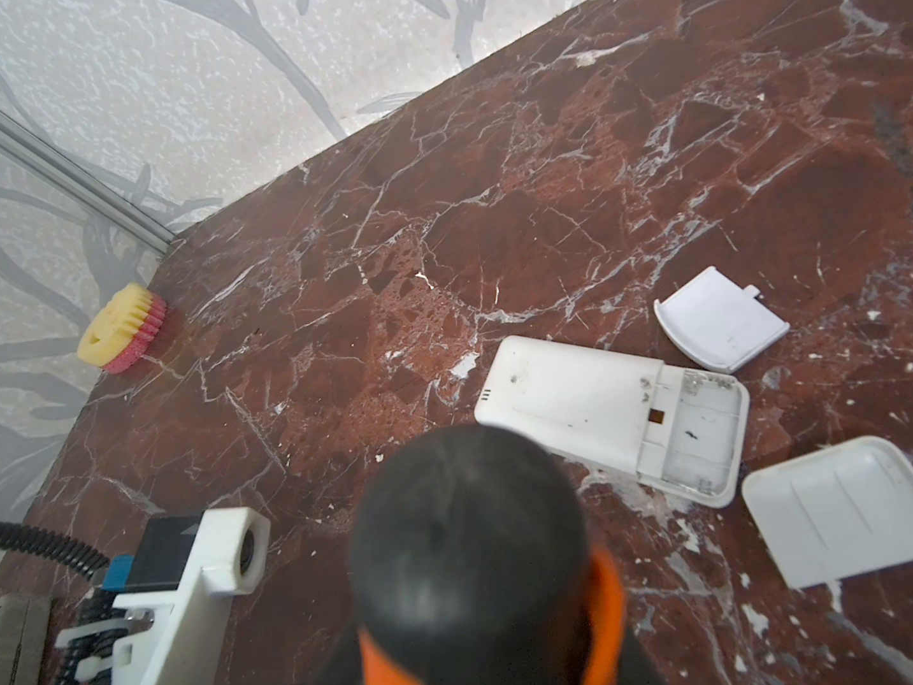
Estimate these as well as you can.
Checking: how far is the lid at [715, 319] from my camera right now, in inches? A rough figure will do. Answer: approximately 9 in
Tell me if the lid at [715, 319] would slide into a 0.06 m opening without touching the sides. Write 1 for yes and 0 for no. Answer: 1
